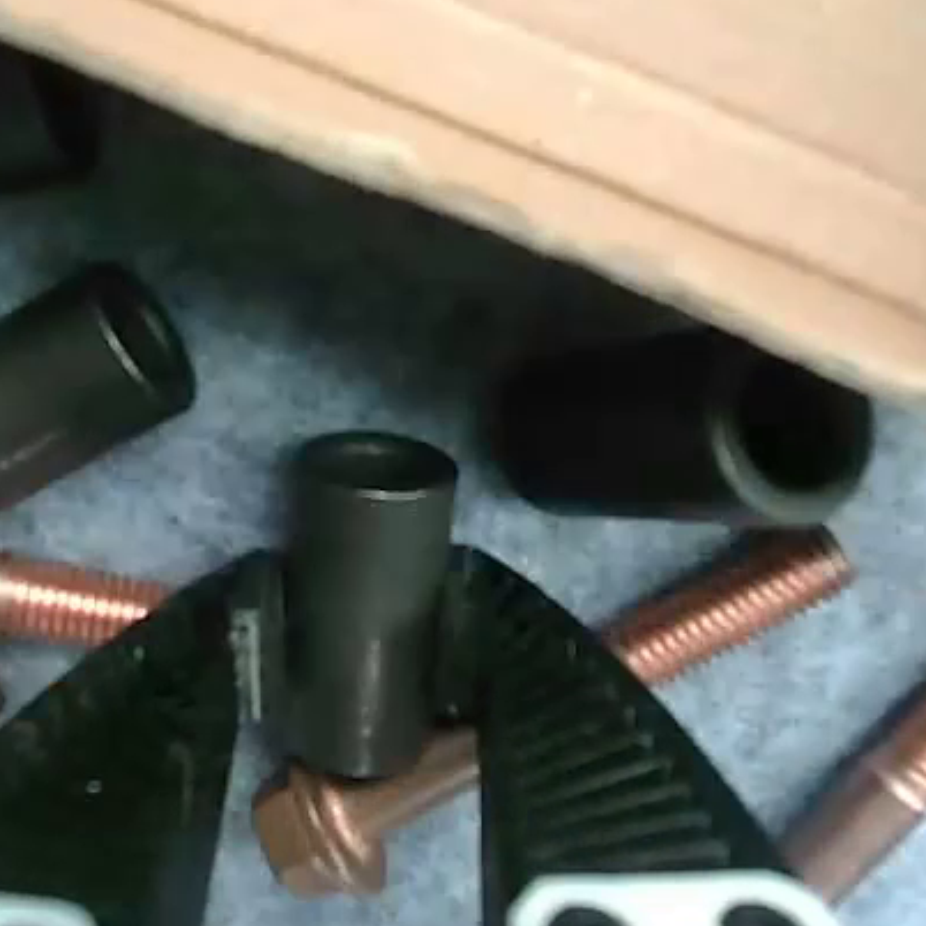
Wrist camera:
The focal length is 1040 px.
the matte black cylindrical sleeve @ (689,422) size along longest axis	3.7 cm.
